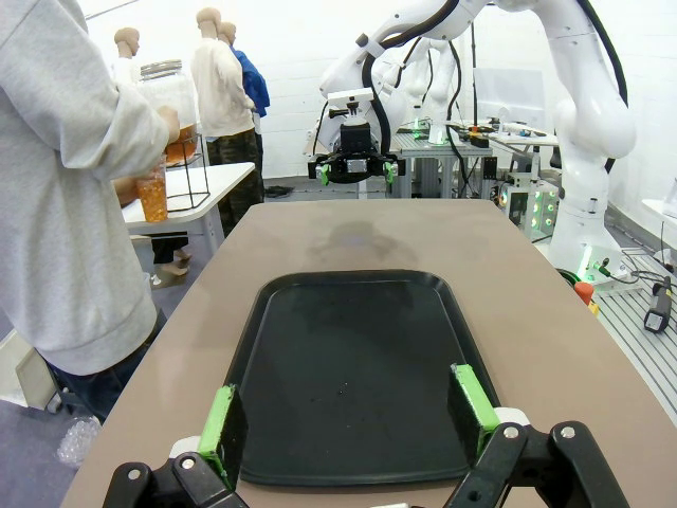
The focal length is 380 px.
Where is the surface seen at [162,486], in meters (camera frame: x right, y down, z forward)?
(-0.048, 0.055, 0.082)

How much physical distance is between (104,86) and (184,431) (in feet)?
1.305

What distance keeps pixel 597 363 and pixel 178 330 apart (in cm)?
52.6

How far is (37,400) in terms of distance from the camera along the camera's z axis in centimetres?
120.8

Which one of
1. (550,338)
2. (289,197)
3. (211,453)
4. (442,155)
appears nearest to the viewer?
(211,453)

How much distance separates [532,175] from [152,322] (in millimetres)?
2802

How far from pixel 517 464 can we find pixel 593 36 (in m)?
0.777

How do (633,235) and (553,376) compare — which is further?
(633,235)

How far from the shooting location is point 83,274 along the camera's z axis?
421 mm

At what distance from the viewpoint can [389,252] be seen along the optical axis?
0.648 m

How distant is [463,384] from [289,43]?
3995mm

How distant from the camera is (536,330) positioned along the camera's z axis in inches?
17.40

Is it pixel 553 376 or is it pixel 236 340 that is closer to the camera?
pixel 553 376

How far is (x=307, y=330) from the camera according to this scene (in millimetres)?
464

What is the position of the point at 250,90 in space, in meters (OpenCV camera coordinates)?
(-0.689, -1.317, 2.460)

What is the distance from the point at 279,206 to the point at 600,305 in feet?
2.457

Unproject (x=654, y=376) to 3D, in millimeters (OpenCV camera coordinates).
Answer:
(509, 168, 470)

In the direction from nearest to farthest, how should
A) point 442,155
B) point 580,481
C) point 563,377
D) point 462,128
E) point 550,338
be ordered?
point 580,481
point 563,377
point 550,338
point 442,155
point 462,128

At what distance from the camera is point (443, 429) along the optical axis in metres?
0.324

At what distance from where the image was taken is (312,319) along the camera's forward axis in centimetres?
48.4

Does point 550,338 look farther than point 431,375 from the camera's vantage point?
Yes

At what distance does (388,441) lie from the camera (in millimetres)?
315

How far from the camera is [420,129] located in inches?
103.11
